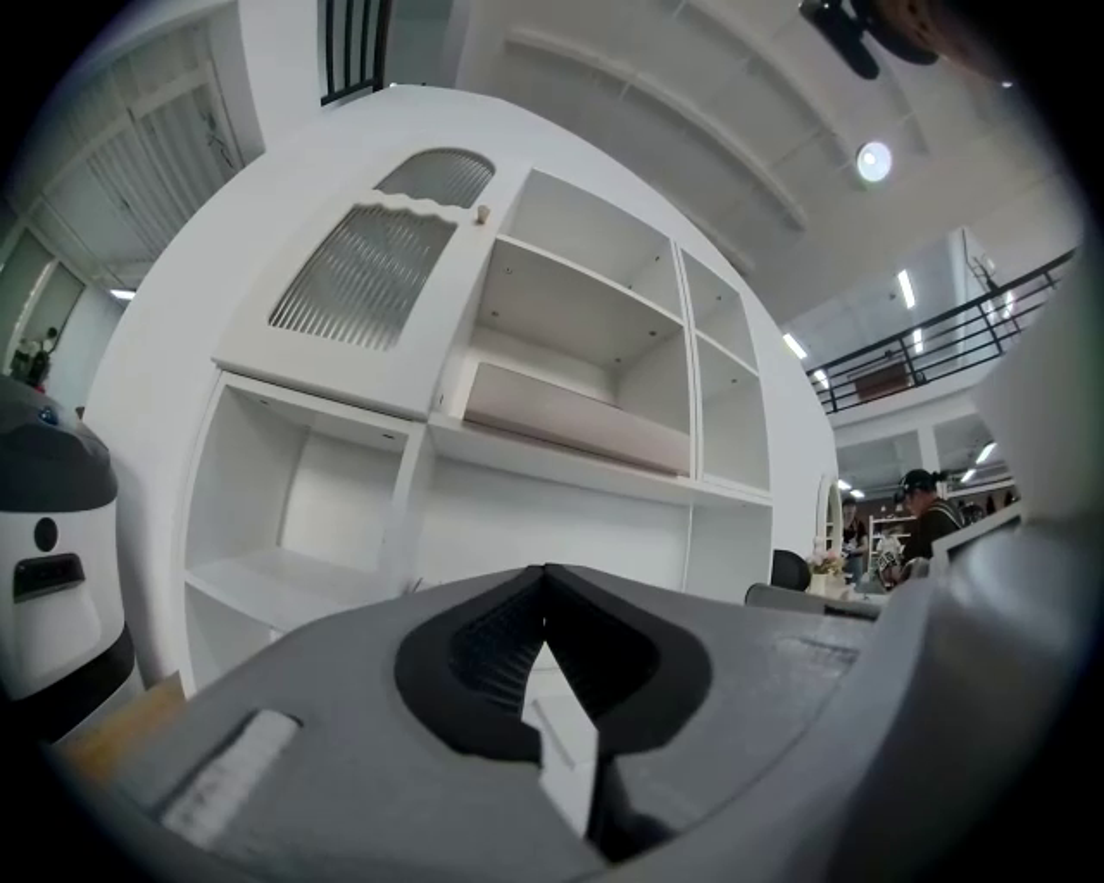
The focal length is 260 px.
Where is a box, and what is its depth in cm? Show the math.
Location: (568, 421)
Edge pixels: (574, 449), (588, 397)
Apparent size = √((588 − 574)² + (449 − 397)²) = 54 px
Physical size ≈ 6.5 cm
Depth = focal length × physical size ÷ apparent size = 260 × 6.5 ÷ 54 = 31.3 cm
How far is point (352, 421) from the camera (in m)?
0.257
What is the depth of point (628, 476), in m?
0.382
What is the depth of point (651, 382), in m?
0.555
